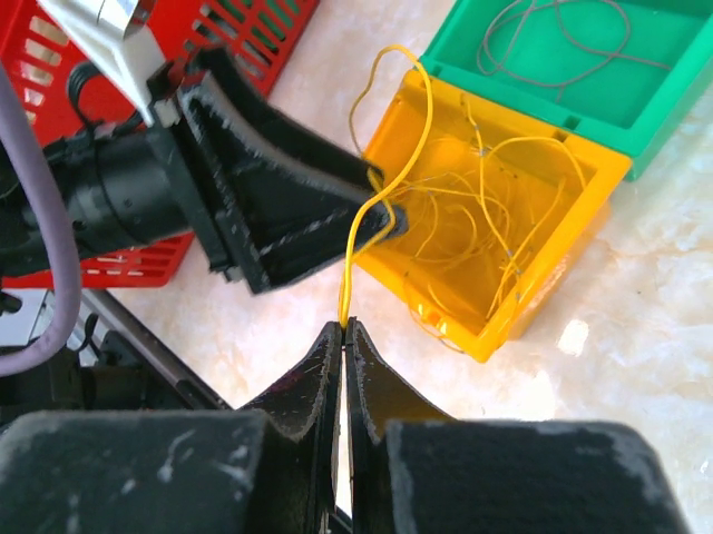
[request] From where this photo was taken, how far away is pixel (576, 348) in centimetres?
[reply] about 26.7cm
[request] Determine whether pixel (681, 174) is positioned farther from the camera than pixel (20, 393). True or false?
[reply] false
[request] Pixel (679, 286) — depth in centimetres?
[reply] about 24.3cm
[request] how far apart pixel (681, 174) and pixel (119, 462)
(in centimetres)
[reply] about 31.0cm
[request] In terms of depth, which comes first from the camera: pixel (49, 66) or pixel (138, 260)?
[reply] pixel (49, 66)
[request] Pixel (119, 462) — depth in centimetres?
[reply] about 3.1cm
